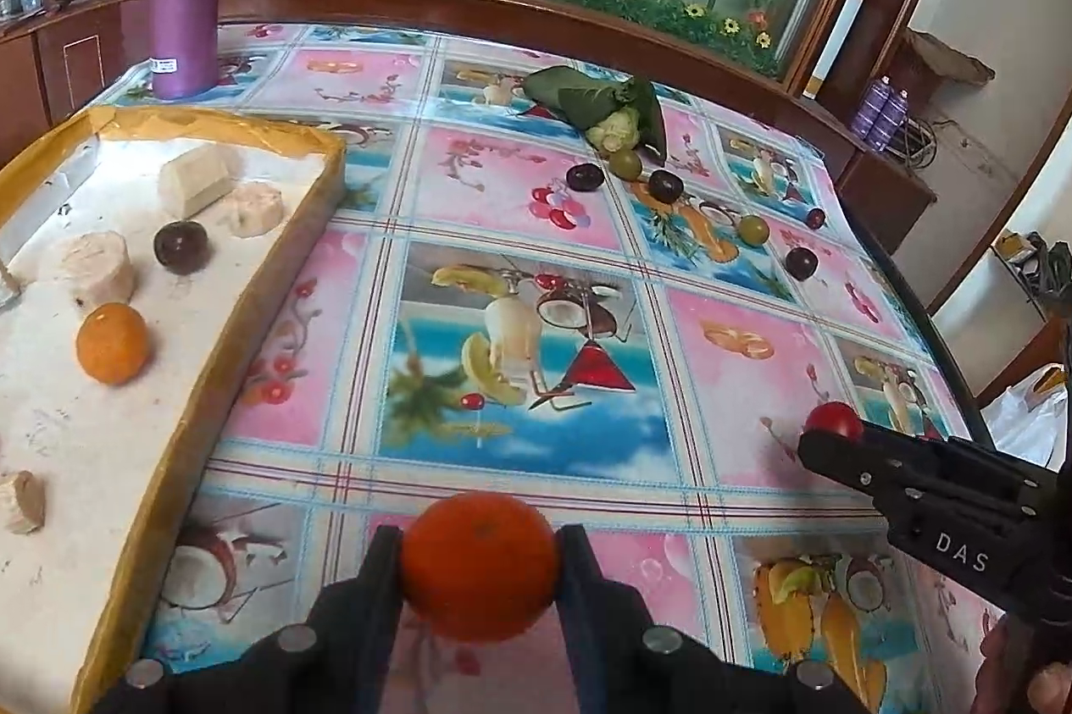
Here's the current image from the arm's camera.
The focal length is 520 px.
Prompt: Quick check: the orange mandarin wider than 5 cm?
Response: No

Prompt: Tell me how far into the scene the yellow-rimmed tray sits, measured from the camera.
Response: Approximately 17.1 cm.

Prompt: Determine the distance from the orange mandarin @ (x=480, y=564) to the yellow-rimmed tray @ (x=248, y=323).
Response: They're about 12.5 cm apart.

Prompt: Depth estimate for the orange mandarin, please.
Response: Estimated at 9.8 cm.

